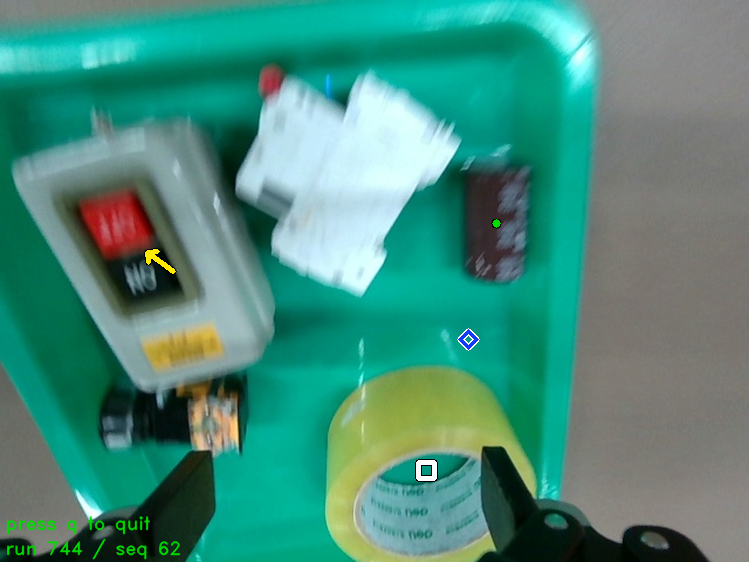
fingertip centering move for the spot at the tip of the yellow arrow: Left 3 inches, then up 3 inches
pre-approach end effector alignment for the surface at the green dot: Right 2 inches, then up 3 inches
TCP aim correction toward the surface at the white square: Right 2 inches, then down 3 inches
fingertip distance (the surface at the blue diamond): 4 inches
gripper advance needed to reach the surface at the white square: 5 inches
